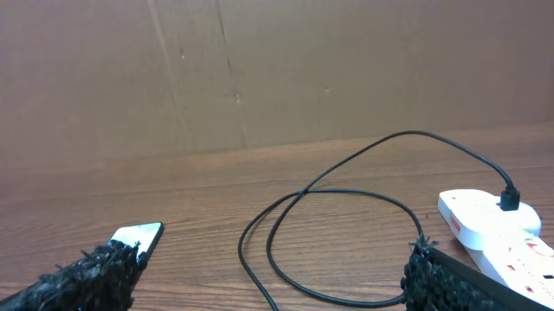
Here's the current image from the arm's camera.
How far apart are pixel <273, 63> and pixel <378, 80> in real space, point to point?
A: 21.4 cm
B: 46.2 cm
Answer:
A
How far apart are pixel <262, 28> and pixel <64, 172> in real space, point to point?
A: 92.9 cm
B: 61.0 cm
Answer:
B
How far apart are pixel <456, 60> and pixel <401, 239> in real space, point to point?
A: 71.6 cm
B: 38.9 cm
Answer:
B
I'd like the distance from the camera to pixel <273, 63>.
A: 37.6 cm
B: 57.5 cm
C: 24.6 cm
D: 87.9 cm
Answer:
B
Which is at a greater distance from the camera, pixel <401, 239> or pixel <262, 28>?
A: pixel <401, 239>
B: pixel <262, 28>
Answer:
B
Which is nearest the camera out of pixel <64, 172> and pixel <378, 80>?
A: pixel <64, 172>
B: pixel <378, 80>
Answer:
B
